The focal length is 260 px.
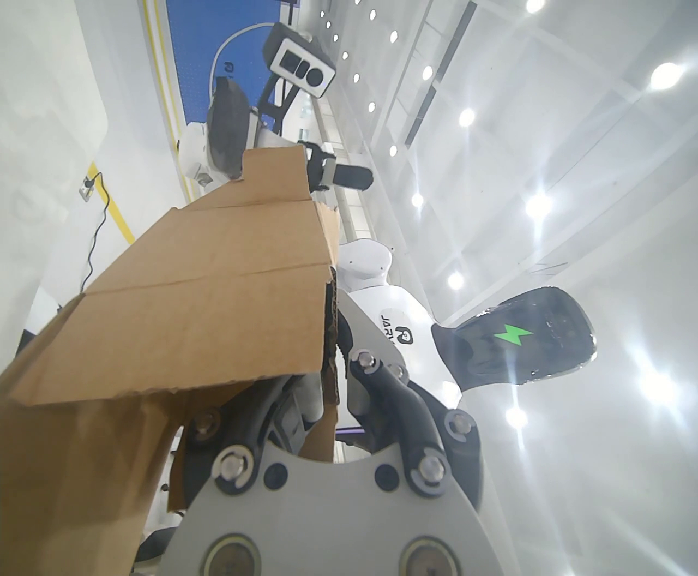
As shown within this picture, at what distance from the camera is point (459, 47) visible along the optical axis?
4193 mm

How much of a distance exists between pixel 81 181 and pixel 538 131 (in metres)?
4.863

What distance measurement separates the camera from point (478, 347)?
1.635 feet

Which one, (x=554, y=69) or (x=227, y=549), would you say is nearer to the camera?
(x=227, y=549)

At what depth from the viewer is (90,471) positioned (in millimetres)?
67

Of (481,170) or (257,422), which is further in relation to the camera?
(481,170)

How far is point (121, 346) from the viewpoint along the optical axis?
0.061 metres

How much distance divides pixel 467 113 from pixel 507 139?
0.901 m

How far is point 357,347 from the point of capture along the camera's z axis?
9.5 cm

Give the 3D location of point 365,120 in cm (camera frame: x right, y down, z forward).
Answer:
(77.7, -424.8, 629.2)

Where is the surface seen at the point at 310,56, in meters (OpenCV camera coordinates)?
(-0.021, -0.221, 0.234)

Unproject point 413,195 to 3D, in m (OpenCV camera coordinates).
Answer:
(1.642, -2.022, 5.342)

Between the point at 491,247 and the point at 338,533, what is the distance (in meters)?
4.873

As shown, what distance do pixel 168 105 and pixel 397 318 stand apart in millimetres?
3179

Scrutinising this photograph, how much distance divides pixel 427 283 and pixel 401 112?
12.088 ft

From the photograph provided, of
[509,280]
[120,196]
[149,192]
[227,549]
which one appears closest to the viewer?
[227,549]

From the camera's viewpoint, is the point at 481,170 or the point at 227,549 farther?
the point at 481,170

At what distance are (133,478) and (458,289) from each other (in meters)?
5.045

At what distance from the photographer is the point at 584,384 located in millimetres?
2855

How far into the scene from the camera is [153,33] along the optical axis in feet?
6.309

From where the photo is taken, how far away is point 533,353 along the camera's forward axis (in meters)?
0.438

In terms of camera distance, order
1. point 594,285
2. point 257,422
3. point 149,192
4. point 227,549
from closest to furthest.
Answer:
point 227,549 < point 257,422 < point 149,192 < point 594,285

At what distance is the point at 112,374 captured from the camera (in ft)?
0.184
